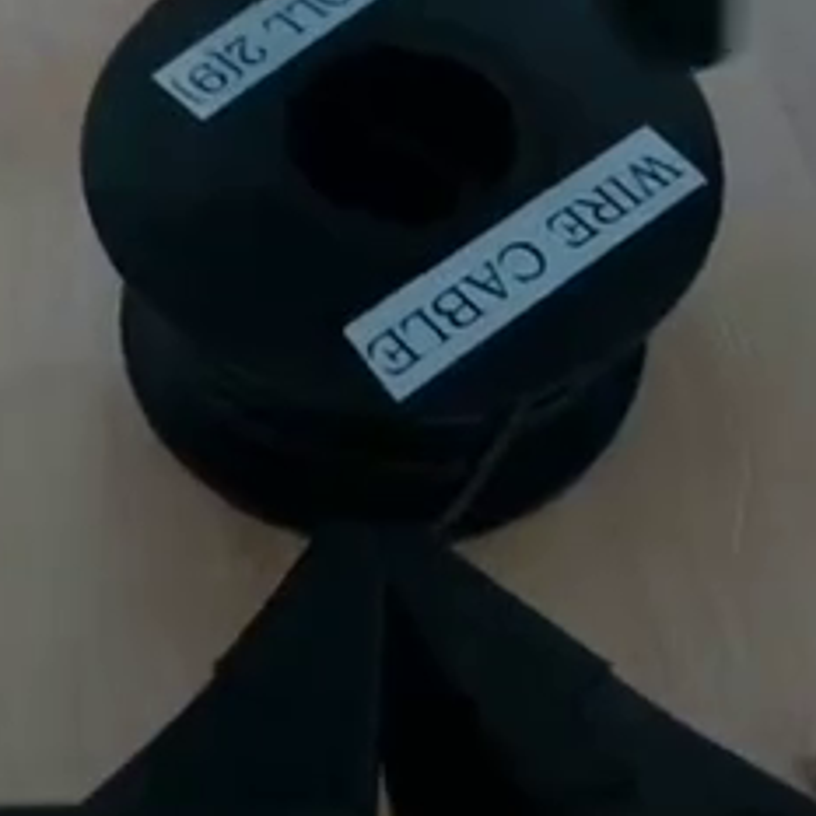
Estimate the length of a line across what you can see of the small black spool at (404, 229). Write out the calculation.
True span ≈ 6.2 cm
Endpoints: (92, 216), (712, 243)
Apparent span = sqrt((712 - 92)^2 + (243 - 216)^2) = 621 px
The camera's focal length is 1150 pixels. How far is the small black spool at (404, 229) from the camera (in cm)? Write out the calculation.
Distance = focal length * true span / apparent span = 1150 * 6.2 / 621 = 11.5 cm
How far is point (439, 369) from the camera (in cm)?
10.6
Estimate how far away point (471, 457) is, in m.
0.114
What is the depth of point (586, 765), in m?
0.062
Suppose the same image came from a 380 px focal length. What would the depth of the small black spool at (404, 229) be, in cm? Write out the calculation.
Distance = focal length * true span / apparent span = 380 * 6.2 / 621 = 3.8 cm
